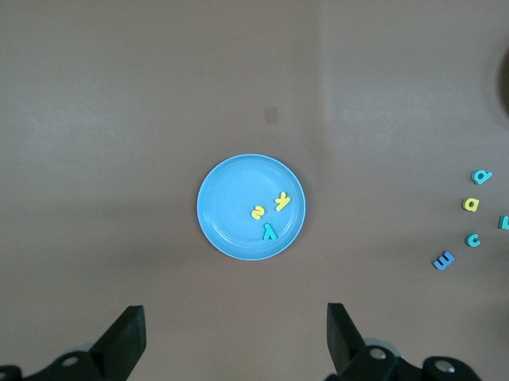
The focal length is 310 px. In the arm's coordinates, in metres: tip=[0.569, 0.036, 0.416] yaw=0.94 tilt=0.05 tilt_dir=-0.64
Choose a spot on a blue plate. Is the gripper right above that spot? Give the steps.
Blue plate: at (248, 182)
Spot straight below the gripper: (251, 195)
Error right in the picture: about -0.005 m
Error up in the picture: about 0.026 m
Picture right, in the arm's axes = (cos(yaw), sin(yaw)) = (cos(0.94), sin(0.94)) = (0.590, 0.808)
Picture up, in the arm's axes = (-sin(yaw), cos(yaw)) = (-0.808, 0.590)
Move = error right * picture right + error up * picture up = -0.005 * (0.590, 0.808) + 0.026 * (-0.808, 0.590) = (-0.024, 0.011) m
New position = tip + move = (0.569, 0.036) + (-0.024, 0.011) = (0.545, 0.047) m
Length of the move = sqrt((-0.024)^2 + 0.011^2) = 0.026 m
Lined up (within 0.02 m)? 0.026 >= 0.02, so no
